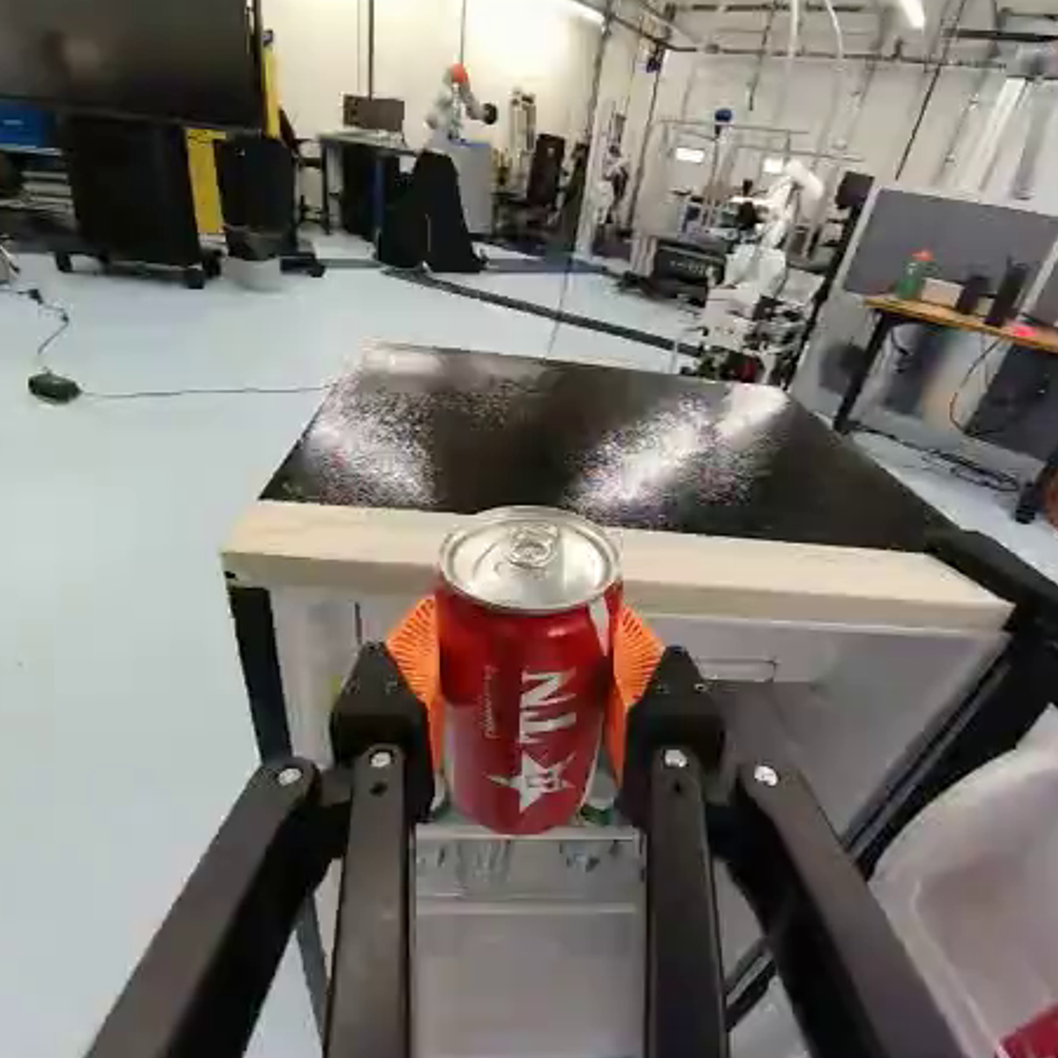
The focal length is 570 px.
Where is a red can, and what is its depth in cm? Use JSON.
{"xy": [548, 699], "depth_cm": 17.5}
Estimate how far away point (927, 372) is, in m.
2.973
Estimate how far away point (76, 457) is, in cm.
179.9
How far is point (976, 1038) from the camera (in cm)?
28.1
